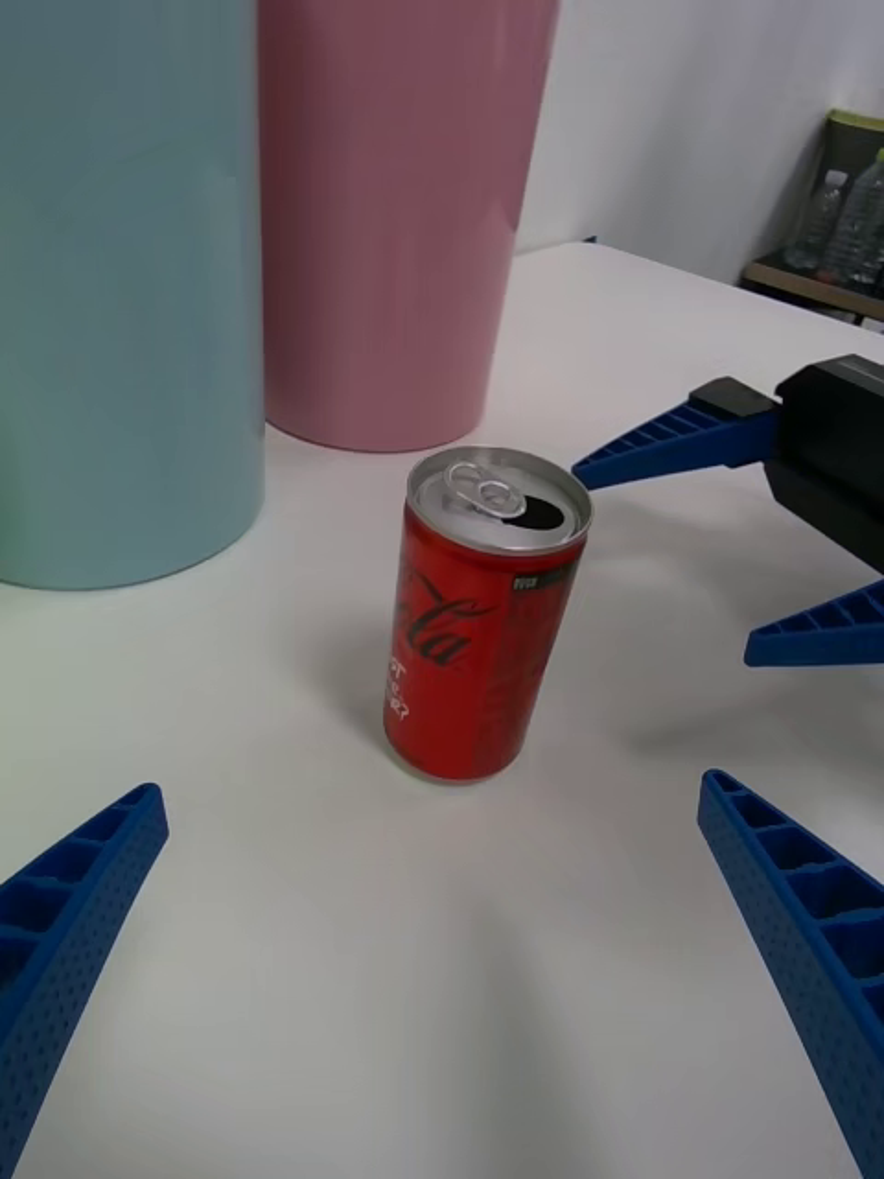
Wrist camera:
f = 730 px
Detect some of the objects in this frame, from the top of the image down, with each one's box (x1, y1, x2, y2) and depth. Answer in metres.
1. light blue plastic bin: [0, 0, 263, 588]; 0.254 m
2. pink plastic bin: [260, 0, 558, 451]; 0.310 m
3. clear plastic bottle: [785, 169, 847, 271]; 1.317 m
4. red soda can: [385, 446, 593, 783]; 0.186 m

